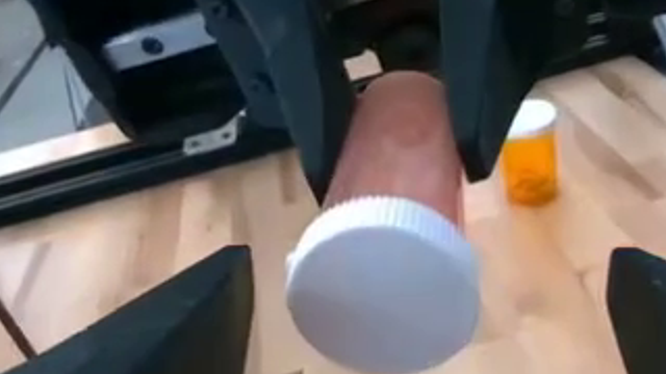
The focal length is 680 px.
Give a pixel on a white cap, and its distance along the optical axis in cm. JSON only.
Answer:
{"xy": [383, 283], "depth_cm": 9.0}

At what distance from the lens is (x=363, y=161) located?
110mm

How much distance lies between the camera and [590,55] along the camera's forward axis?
2.108 ft

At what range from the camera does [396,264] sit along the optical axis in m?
0.089

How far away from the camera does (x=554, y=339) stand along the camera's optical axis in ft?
1.235

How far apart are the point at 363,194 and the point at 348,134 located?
0.031 m

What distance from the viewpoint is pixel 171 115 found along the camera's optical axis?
207 mm

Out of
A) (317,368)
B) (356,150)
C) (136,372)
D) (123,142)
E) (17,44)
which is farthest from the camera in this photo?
(17,44)

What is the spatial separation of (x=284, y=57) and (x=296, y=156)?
484 millimetres

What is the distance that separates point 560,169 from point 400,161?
43.8cm

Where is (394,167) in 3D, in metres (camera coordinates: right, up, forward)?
(0.010, 0.003, 0.105)

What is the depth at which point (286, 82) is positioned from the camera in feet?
0.449

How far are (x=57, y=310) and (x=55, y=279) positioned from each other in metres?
0.043

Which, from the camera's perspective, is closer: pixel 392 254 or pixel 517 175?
pixel 392 254

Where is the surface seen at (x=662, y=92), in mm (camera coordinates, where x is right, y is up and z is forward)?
(290, 83, 573)

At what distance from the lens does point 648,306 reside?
0.298ft

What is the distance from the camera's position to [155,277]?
520mm

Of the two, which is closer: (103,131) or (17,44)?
(103,131)
